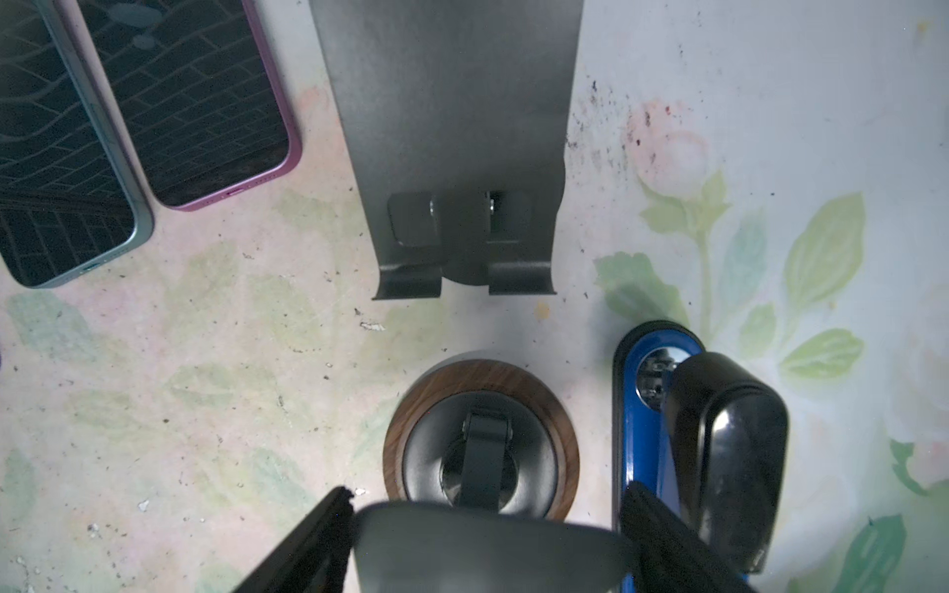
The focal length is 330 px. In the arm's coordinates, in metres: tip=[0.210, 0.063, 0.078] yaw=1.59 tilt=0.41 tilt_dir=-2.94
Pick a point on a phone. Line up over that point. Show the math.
Phone: at (186, 58)
Spot straight below the gripper: (487, 427)
Offset right in the image ≈ -0.134 m
Offset up in the image ≈ 0.152 m
Image right, in the arm's axes = (cos(yaw), sin(yaw)) = (cos(1.59), sin(1.59)) = (-0.019, 1.000)
Image up, in the arm's axes = (-sin(yaw), cos(yaw)) = (-1.000, -0.019)
Move = offset right × image right + offset up × image up = -0.134 × (-0.019, 1.000) + 0.152 × (-1.000, -0.019) = (-0.149, -0.137) m
Target = tip + move = (0.210, 0.063) + (-0.149, -0.137) = (0.061, -0.074) m
Length of the move = √((-0.149)² + (-0.137)²) = 0.202 m
Lined up already (within 0.02 m)? 0.202 ≥ 0.02, so no
